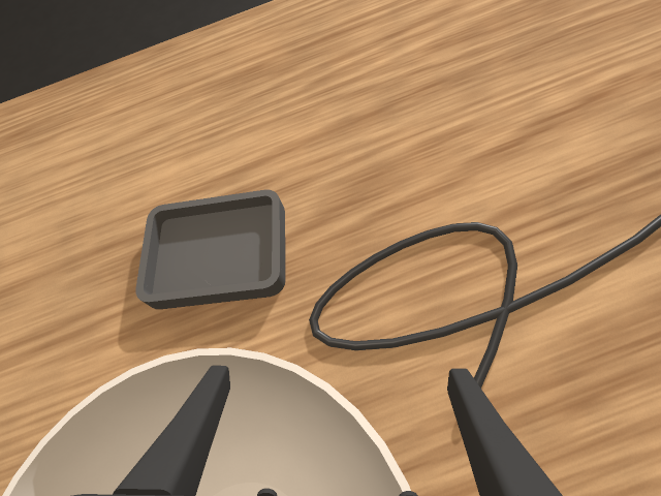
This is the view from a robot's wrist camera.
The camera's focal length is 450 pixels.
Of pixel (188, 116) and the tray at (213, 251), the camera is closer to the tray at (213, 251).
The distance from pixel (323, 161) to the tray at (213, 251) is 9.8 cm.
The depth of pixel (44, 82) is 157.3 cm.
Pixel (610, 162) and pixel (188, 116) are 30.3 cm apart.
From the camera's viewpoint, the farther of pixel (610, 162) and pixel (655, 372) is pixel (610, 162).
